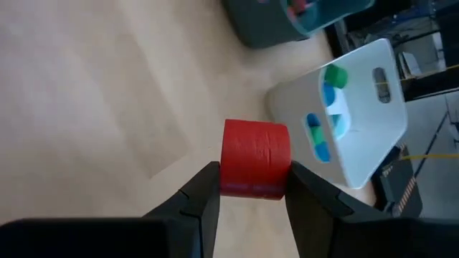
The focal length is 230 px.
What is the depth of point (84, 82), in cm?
17.5
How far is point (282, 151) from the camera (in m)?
0.099
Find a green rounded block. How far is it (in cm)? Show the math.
Position in the image: (335, 72)
Endpoints: (332, 85), (339, 67)
Span in the image = sqrt((339 - 332)**2 + (85 - 67)**2) = 19 px
Actual span ~ 2.6 cm
Depth = focal length * actual span / span in the image = 230 * 2.6 / 19 = 31.5 cm
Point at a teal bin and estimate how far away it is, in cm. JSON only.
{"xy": [268, 26], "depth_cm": 22.4}
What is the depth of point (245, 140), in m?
0.100
